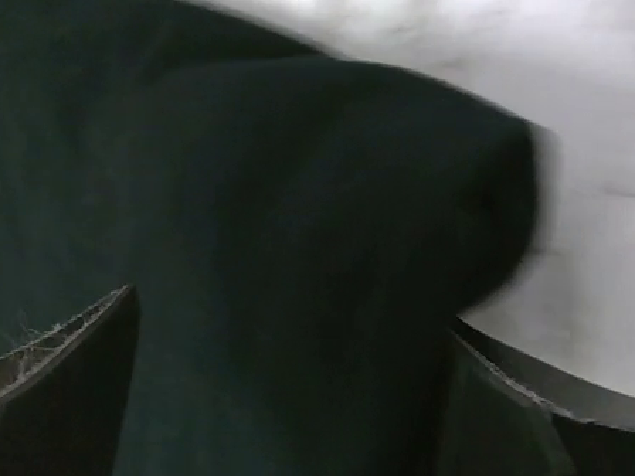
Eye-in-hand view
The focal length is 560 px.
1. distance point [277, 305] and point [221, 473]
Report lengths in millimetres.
64 millimetres
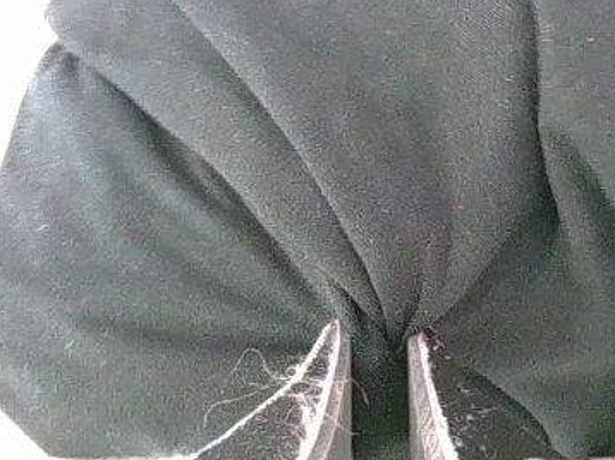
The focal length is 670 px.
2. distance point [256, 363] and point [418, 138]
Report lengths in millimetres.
63 millimetres
